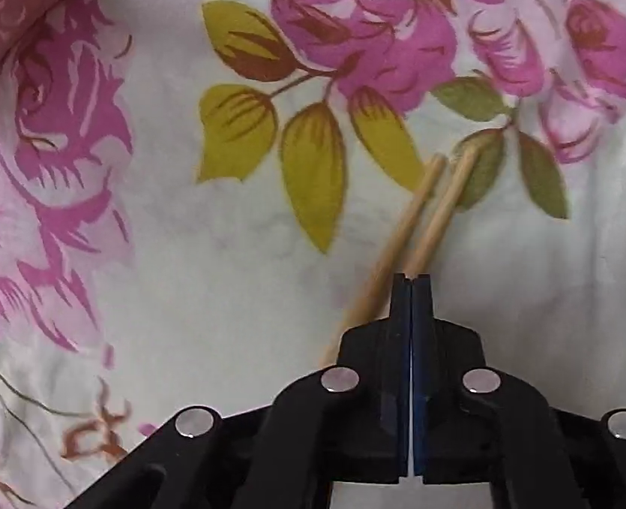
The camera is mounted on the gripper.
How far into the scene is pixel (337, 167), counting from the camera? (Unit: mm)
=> 139
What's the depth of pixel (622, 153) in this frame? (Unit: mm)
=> 130
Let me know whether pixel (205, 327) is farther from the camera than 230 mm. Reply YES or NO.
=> NO
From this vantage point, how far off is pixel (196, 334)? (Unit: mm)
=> 147
